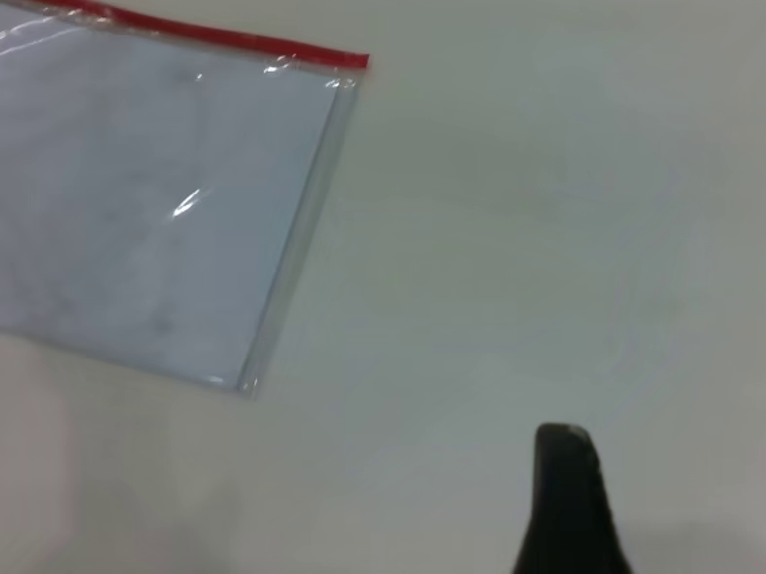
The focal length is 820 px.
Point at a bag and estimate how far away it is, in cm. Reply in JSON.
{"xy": [148, 197], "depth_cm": 54.8}
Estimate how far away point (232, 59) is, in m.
0.580
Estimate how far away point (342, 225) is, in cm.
52.8
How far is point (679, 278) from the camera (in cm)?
49.4
